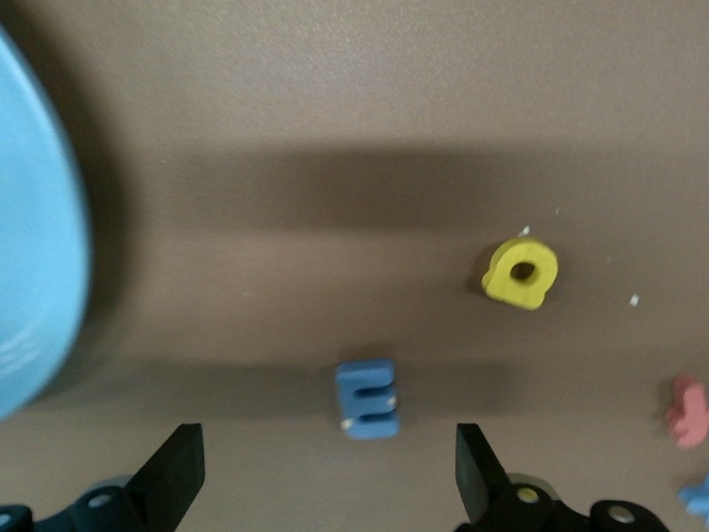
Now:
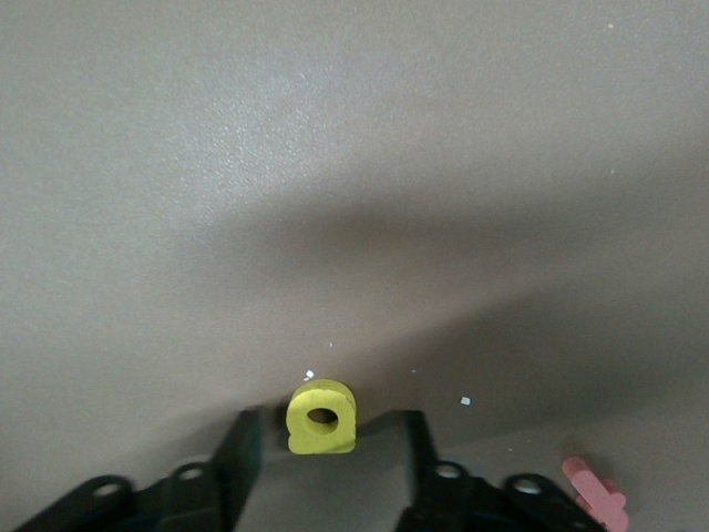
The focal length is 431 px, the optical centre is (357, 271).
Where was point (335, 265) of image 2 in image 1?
[599, 138]
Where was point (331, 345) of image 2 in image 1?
[558, 211]
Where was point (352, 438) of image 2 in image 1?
[541, 298]
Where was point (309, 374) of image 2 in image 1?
[526, 229]
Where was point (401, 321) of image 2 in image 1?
[624, 212]
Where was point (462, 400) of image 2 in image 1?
[632, 299]
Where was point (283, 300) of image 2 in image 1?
[539, 154]
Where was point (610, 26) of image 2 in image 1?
out of view
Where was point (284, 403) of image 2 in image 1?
[490, 249]
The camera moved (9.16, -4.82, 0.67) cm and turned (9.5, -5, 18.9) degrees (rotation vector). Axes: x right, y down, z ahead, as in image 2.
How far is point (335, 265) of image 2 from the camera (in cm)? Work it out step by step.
In image 1: (599, 138)
Lens distortion: small
Corrected for the turn = (599, 138) rotated by (-9.5, 5, -18.9) degrees = (591, 132)
Disparity in x = 591 - 335 = 256 px
Pixels from centre = 591 - 357 = 234 px
Depth = (focal length · move right - pixels from centre · move ahead) / disparity = (431 · 9.16 - 234 · 0.67) / 256 = (3947.96 - 156.78) / 256 = 3791.18 / 256 = 14.8 cm
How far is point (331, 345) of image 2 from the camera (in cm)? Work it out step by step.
In image 1: (558, 211)
Lens distortion: small
Corrected for the turn = (558, 211) rotated by (-9.5, 5, -18.9) degrees = (580, 211)
Disparity in x = 580 - 331 = 249 px
Pixels from centre = 580 - 357 = 223 px
Depth = (focal length · move right - pixels from centre · move ahead) / disparity = (431 · 9.16 - 223 · 0.67) / 249 = (3947.96 - 149.41) / 249 = 3798.55 / 249 = 15.3 cm
